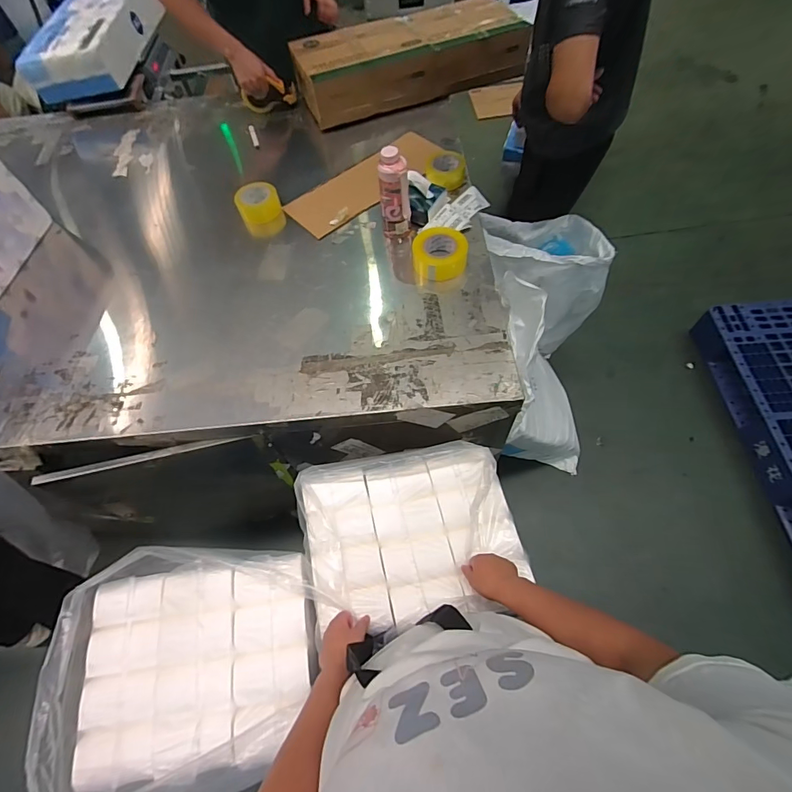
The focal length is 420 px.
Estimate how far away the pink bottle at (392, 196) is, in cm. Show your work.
Opposite edges: (390, 145), (398, 236)
Real size ≈ 22.5 cm
Size in pixels = √((398 - 390)² + (236 - 145)²) = 91 px
Distance = focal length × real size / size in pixels = 420 × 22.5 / 91 = 103.8 cm
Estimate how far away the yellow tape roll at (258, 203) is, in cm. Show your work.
Opposite edges: (234, 203), (281, 203)
Real size ≈ 13.1 cm
Size in pixels = 281 - 234 = 47 px
Distance = focal length × real size / size in pixels = 420 × 13.1 / 47 = 117.1 cm
